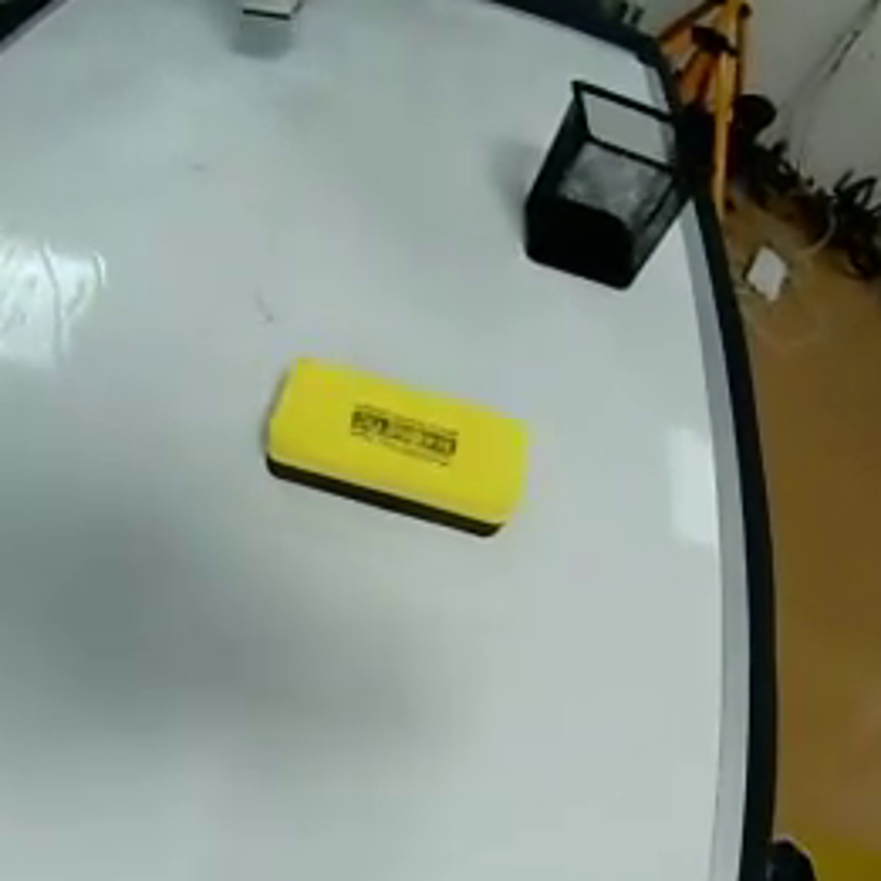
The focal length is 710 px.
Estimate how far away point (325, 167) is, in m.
0.41
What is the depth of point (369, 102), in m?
0.45
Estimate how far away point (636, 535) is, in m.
0.33
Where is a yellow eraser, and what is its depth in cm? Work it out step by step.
Location: (369, 440)
Edge pixels: (276, 410), (521, 484)
Size in pixels = √((521 − 276)² + (484 − 410)²) = 256 px
Real size ≈ 10.9 cm
Distance = focal length × real size / size in pixels = 710 × 10.9 / 256 = 30.2 cm
